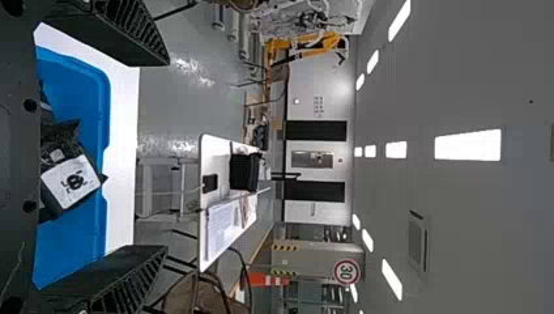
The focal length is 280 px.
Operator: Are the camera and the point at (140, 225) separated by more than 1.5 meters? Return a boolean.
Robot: True
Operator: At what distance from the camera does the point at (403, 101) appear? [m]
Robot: 4.837 meters.
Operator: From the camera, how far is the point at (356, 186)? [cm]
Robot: 905.5 centimeters.
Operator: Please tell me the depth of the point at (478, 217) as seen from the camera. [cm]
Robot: 267.0 centimeters.
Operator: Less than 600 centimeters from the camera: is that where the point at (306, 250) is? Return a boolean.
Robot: False
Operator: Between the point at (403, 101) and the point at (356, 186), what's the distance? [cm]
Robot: 464.8 centimeters.
